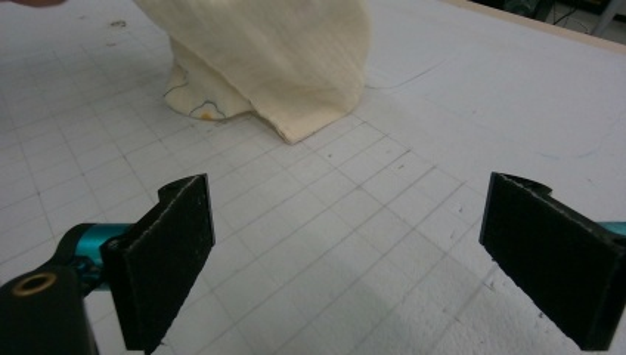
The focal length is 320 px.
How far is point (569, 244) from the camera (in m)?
0.069
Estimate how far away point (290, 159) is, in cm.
19.9
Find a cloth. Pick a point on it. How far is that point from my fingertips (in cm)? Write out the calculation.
Where the fingertips would meet: pixel (338, 195), depth ≈ 11.2 cm
Cloth: pixel (270, 55), depth ≈ 19.2 cm
Forward = object depth − fingertip depth = 19.2 − 11.2 = 8.0 cm
Right of the fingertips ≈ -3.4 cm
Down from the fingertips ≈ -7.9 cm
Straight-line distance = √(forward² + right² + down²) = √(8.0² + (-3.4)² + (-7.9)²) = 11.7 cm
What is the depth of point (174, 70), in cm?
23.7
